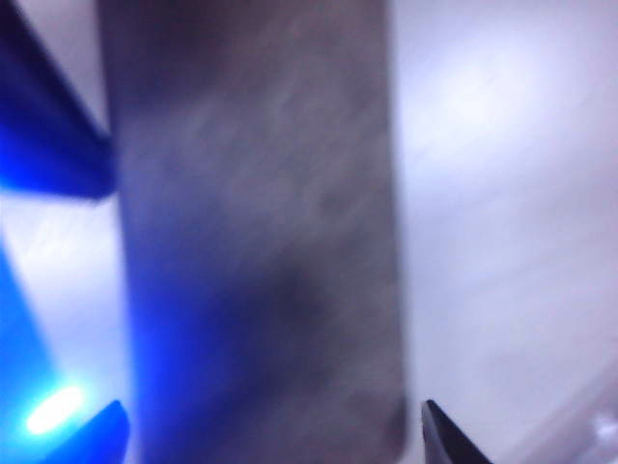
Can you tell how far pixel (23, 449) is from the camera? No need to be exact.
15 cm
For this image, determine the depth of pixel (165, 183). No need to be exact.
14 cm
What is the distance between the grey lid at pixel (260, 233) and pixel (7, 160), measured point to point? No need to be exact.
7 cm
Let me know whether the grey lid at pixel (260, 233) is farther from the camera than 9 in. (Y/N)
N
